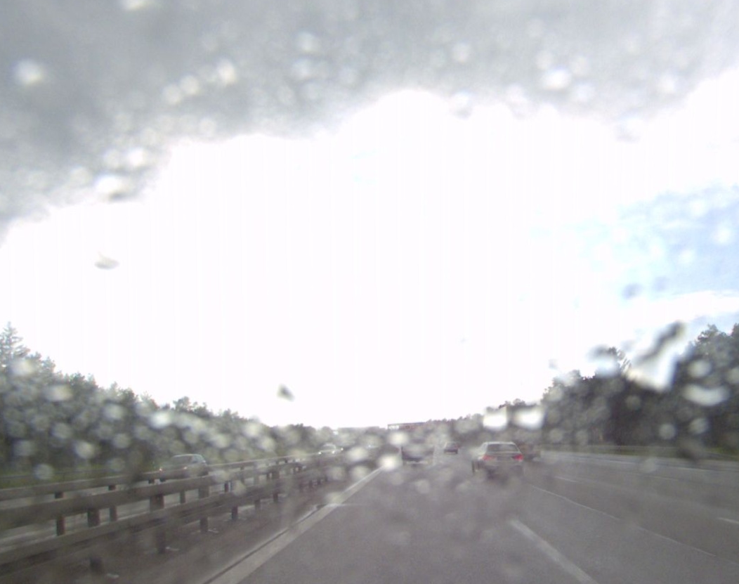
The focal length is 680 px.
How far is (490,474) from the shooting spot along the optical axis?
25229 mm

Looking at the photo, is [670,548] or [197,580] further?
[670,548]

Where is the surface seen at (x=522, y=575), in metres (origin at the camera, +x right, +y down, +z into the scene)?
(1.70, 3.08, 7.02)

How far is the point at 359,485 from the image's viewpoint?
23757 mm

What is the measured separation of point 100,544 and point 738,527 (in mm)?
9565

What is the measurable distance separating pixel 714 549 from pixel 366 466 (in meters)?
30.3

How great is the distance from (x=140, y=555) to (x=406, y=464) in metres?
32.7

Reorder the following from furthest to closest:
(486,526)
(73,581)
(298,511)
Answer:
(298,511) > (486,526) > (73,581)

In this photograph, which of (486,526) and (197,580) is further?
(486,526)

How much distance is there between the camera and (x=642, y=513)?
12.8 meters

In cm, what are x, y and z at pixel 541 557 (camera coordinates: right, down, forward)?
(221, 331, 812)

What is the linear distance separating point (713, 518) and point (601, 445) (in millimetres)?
67188

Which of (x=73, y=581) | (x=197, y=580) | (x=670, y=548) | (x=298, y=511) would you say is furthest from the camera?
(x=298, y=511)

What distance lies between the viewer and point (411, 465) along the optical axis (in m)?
40.6

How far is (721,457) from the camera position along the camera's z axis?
42.8m

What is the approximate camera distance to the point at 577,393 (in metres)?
46.4

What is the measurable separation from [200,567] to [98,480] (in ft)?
17.2

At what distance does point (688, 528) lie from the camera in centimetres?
1031

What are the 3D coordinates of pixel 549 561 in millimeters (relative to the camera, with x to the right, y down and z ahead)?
(2181, 3170, 7653)

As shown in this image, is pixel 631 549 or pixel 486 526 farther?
pixel 486 526

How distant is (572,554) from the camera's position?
845 cm

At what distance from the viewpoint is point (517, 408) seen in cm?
4698

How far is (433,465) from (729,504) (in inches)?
1079
